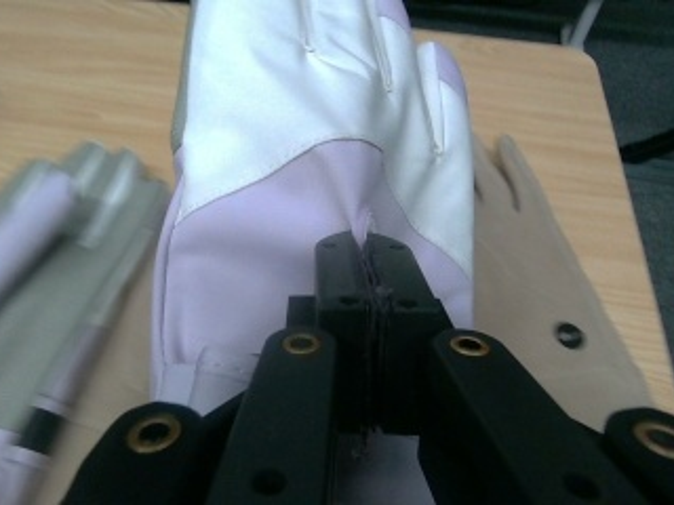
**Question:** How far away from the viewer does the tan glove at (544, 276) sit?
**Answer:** Around 250 mm

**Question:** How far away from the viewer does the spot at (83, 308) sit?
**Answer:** Around 213 mm

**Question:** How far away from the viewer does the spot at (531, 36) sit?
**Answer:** Around 1668 mm

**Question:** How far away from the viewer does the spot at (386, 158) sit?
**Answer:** Around 145 mm

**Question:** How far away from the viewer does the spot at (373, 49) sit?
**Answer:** Around 161 mm

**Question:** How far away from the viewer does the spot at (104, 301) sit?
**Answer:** Around 221 mm

